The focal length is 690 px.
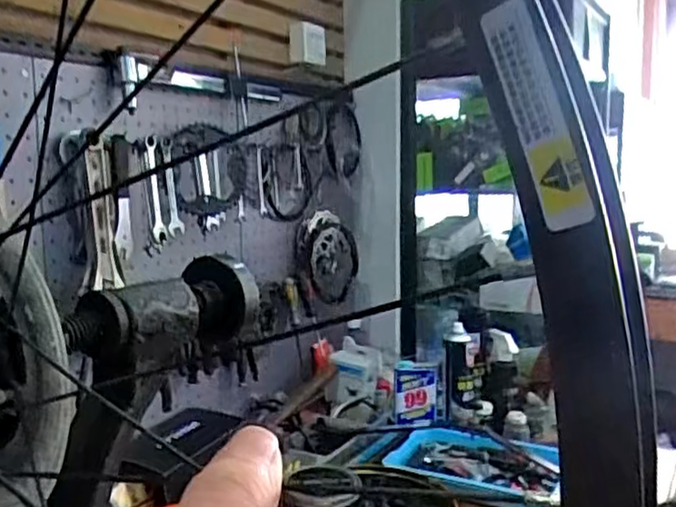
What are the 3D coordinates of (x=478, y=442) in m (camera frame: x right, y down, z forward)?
(0.280, 0.378, 1.373)

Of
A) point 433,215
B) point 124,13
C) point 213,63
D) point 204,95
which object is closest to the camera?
point 124,13

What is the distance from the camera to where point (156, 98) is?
1.093 metres

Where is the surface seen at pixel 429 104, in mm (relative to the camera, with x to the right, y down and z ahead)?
(275, -448, 2073)

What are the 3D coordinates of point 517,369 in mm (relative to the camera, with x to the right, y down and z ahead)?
(408, 264, 1568)

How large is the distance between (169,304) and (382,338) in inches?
54.20

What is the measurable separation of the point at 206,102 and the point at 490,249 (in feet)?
2.999

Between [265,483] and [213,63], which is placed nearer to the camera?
[265,483]

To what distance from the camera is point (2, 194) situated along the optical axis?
933 mm

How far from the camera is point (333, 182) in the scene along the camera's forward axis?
162.0cm

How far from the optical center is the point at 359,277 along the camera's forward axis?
1754 mm

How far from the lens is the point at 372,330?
1706 millimetres

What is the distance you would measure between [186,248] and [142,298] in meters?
0.850

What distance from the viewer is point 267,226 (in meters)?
1.425

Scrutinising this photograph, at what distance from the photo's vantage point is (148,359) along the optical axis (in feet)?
1.234

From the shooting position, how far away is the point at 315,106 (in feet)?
4.795

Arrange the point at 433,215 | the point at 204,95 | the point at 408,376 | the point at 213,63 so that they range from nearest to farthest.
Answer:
the point at 204,95
the point at 213,63
the point at 408,376
the point at 433,215

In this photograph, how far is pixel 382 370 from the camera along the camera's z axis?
1646 millimetres

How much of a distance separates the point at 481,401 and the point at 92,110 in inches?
39.36

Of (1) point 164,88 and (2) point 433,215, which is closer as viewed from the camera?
(1) point 164,88

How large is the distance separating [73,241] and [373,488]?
658mm

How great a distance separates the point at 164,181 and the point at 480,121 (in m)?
0.824

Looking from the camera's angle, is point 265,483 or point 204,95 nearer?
point 265,483
